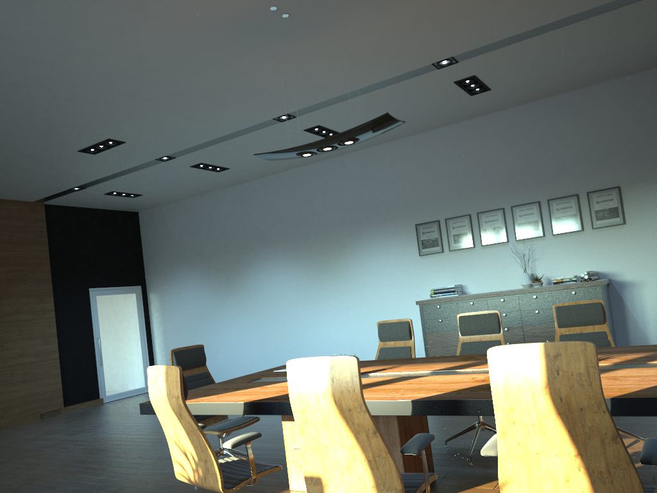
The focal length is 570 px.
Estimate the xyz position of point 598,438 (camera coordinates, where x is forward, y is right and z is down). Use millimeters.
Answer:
(2070, 983, 602)

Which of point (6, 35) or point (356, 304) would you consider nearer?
point (6, 35)

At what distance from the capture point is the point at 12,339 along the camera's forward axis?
30.4 ft

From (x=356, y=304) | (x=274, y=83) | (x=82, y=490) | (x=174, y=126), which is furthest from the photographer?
(x=356, y=304)

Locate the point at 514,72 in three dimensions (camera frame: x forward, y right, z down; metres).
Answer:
(6.50, 2.12, -2.29)

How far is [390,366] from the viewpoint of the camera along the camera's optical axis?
457 centimetres

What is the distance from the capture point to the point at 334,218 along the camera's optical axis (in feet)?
30.7

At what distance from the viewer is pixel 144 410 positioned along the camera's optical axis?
4150 millimetres

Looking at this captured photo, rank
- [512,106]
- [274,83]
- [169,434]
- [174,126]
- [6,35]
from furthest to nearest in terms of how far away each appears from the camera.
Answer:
[512,106]
[174,126]
[274,83]
[6,35]
[169,434]

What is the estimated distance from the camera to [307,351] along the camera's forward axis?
971 cm

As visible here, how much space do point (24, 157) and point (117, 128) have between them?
1622mm

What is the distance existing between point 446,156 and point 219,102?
357 centimetres

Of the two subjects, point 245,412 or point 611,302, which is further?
point 611,302

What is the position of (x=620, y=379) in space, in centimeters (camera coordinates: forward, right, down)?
(290, 149, 54)

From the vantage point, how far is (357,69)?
588cm

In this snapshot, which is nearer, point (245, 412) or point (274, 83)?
point (245, 412)

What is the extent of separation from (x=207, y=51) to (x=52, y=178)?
4.66 metres

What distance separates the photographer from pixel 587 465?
213 cm

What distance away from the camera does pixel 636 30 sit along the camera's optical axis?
5749 millimetres

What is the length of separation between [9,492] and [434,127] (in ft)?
22.4

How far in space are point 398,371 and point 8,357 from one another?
756 cm

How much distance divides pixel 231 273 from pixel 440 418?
566 centimetres

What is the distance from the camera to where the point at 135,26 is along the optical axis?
4501 millimetres
